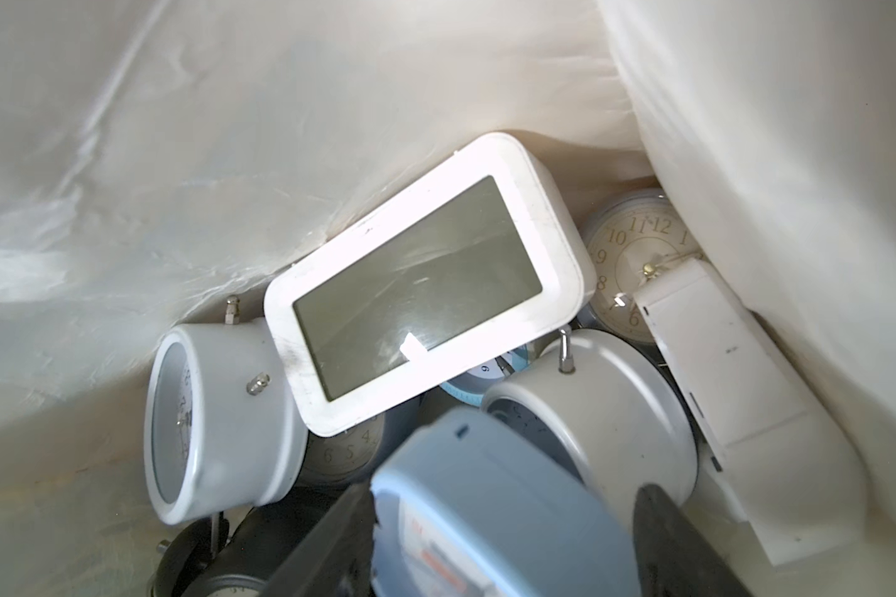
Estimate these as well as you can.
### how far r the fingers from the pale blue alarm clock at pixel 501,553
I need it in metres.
About 0.009 m.

